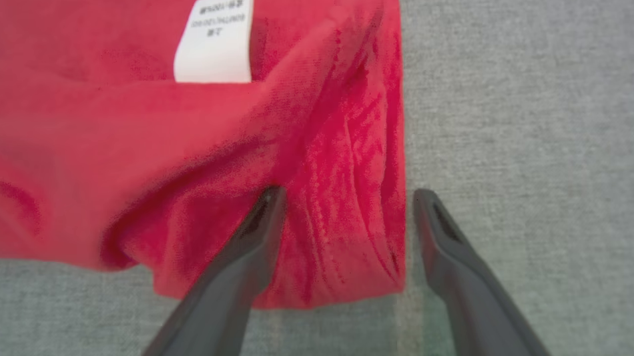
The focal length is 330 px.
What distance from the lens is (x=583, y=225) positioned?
0.091 m

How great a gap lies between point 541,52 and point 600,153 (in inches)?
1.63

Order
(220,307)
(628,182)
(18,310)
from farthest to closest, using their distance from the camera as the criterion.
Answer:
1. (18,310)
2. (628,182)
3. (220,307)

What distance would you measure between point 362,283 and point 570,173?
0.248 ft

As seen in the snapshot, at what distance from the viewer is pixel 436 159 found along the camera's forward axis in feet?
0.339

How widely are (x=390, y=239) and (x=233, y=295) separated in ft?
0.161

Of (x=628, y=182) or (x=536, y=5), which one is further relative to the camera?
(x=536, y=5)

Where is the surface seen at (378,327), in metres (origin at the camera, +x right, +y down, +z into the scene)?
(0.018, 0.044, 0.093)

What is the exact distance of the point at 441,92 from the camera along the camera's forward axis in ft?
0.360

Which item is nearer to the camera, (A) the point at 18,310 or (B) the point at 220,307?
(B) the point at 220,307

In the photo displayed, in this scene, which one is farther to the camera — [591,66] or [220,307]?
[591,66]

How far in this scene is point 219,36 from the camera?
0.103 meters

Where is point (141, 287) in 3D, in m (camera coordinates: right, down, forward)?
(-0.055, 0.034, 0.108)

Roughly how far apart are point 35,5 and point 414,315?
20.0 centimetres

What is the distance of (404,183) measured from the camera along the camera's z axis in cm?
10.1

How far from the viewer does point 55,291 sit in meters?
0.112

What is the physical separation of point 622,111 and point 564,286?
0.064 m

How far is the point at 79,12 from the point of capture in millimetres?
145

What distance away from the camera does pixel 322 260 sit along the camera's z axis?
0.099 metres

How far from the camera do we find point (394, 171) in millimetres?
102

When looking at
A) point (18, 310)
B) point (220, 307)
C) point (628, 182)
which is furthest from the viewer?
point (18, 310)

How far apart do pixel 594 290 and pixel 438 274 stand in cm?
5.2

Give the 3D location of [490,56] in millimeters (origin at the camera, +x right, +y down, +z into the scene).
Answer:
(62, -44, 111)
